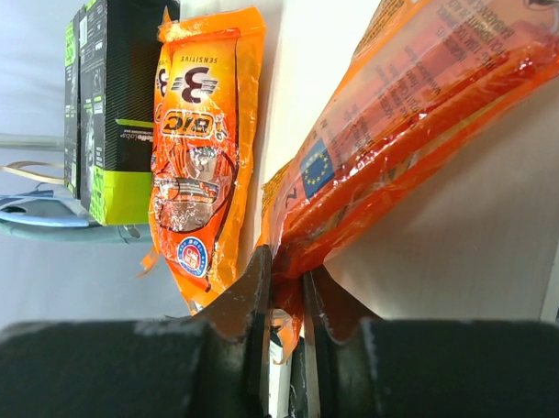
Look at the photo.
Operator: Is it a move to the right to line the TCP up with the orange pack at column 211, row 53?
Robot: No
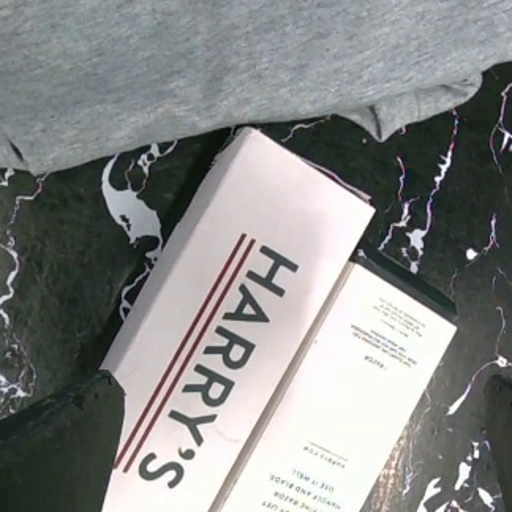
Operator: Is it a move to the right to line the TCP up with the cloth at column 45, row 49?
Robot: No
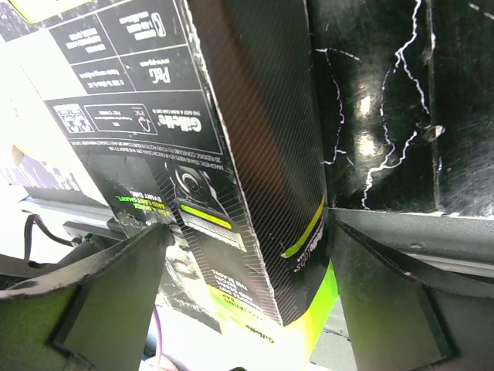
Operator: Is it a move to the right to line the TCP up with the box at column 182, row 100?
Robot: No
